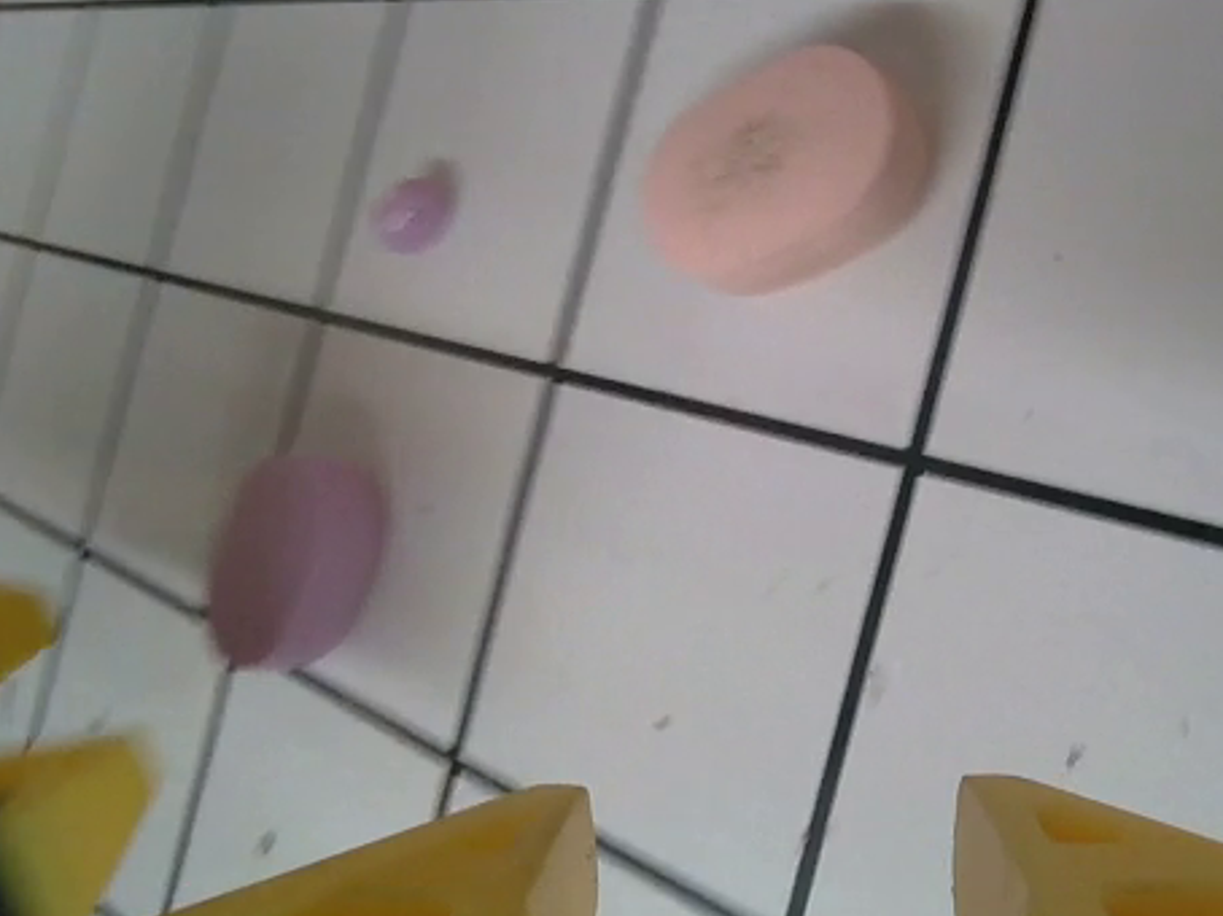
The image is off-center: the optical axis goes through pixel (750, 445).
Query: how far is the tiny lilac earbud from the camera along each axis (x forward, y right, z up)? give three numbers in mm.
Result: (291, -92, 62)
